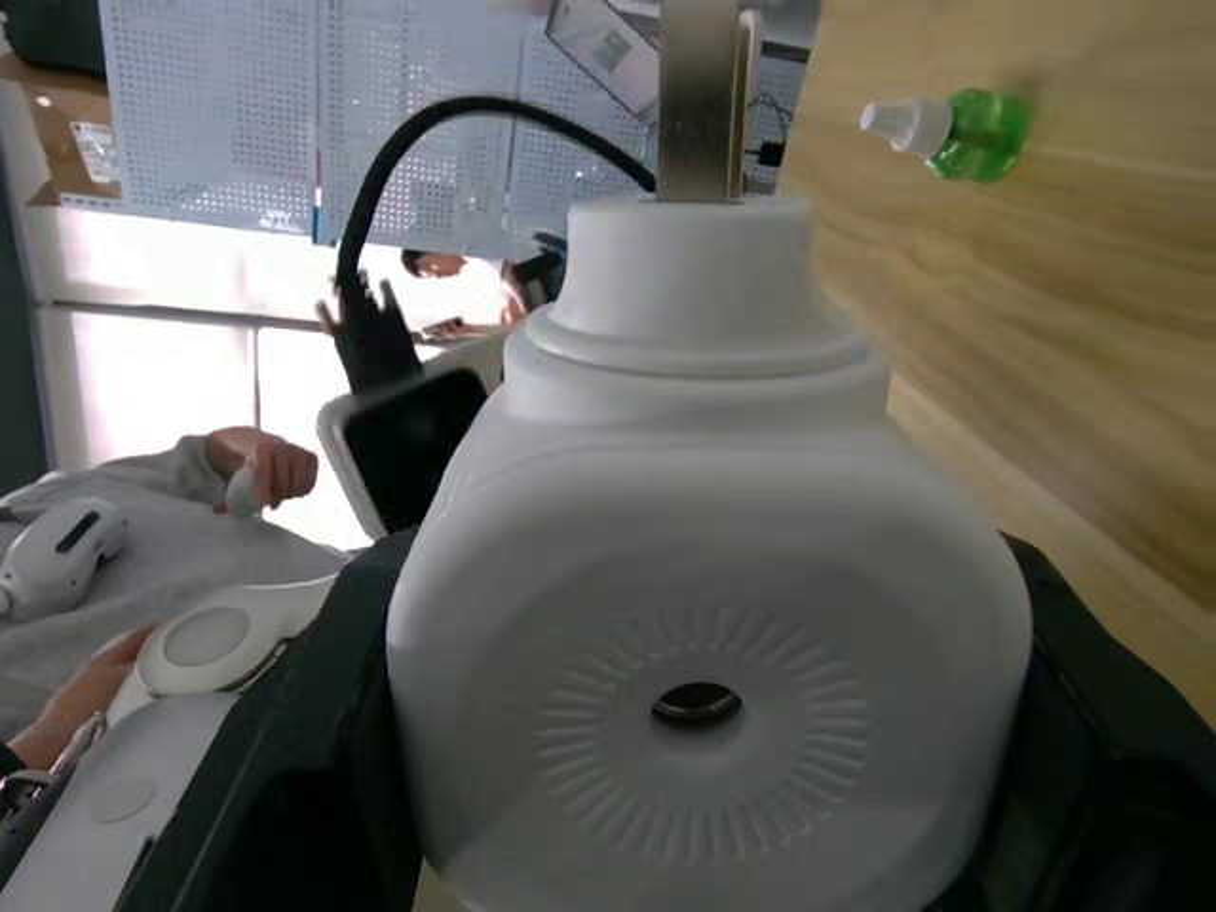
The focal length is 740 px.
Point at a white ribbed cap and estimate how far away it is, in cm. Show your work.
Position in the image: (914, 124)
Endpoints: (865, 129), (949, 129)
Span in pixels = 949 − 865 = 84 px
Real span ≈ 4.0 cm
Distance = focal length × real span ÷ span in pixels = 740 × 4.0 ÷ 84 = 35.2 cm
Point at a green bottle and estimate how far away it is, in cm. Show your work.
Position in the image: (969, 133)
Endpoints: (880, 135), (1025, 135)
Span in pixels = 1025 − 880 = 145 px
Real span ≈ 7.2 cm
Distance = focal length × real span ÷ span in pixels = 740 × 7.2 ÷ 145 = 36.7 cm
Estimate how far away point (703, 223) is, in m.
0.060
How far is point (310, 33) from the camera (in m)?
1.293
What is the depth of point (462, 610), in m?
0.062
